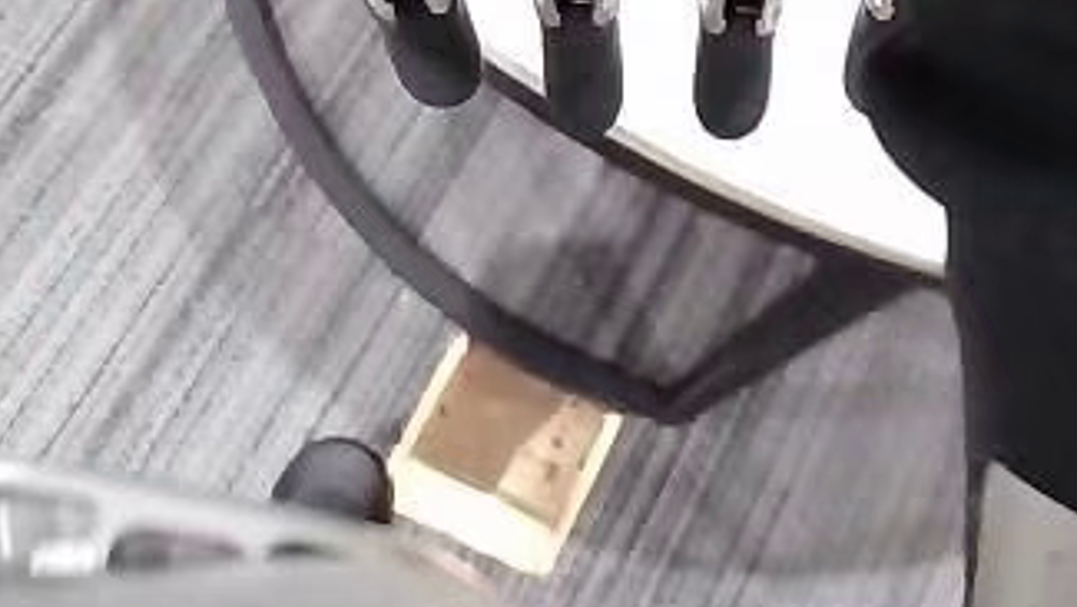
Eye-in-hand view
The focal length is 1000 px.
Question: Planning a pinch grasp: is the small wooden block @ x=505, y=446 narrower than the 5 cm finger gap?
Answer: no

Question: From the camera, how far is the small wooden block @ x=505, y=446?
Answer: 61.0 cm

